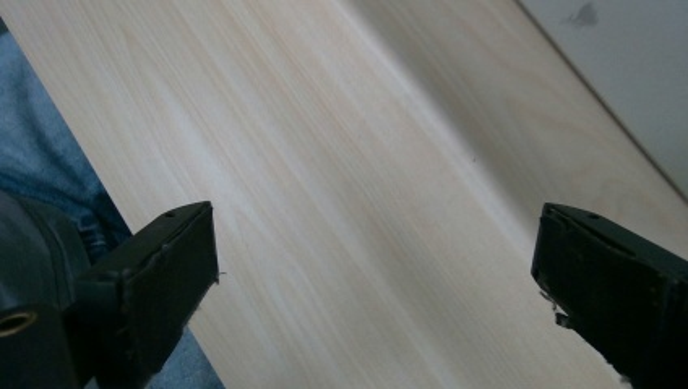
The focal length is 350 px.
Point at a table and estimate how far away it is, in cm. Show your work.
Pixel: (341, 187)
Edges: (111, 194), (674, 194)
Apparent size = 674 - 111 = 563 px
Real size ≈ 34.6 cm
Distance = focal length · real size / apparent size = 350 · 34.6 / 563 = 21.5 cm
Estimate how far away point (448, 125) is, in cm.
21.7
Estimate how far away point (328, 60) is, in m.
0.23
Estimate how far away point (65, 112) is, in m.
0.24
